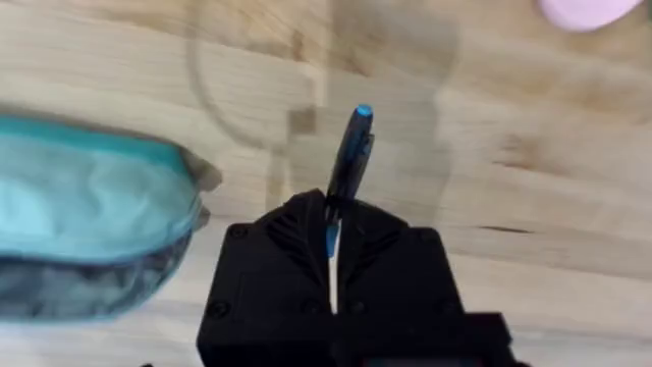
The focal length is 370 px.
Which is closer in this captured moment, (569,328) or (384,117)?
(384,117)

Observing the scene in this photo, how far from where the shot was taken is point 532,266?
35.5cm

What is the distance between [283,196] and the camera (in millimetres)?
298

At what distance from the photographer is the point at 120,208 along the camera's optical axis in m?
0.22

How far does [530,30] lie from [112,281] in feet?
1.05

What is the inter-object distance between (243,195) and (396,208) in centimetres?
12.6

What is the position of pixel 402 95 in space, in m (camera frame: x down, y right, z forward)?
(-0.059, 0.052, 0.266)

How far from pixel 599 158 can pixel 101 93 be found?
379 millimetres

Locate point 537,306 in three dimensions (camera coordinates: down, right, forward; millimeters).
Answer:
(131, 211, 380)

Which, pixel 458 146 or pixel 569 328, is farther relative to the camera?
pixel 569 328

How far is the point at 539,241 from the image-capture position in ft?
1.12

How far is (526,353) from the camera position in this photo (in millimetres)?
414

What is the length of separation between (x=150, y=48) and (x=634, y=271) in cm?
47.1

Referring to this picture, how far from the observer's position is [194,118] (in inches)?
10.30

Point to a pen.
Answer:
(350, 153)

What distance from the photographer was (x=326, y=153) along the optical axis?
0.930ft

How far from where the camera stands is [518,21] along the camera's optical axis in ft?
0.81

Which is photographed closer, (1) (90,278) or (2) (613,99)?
(1) (90,278)
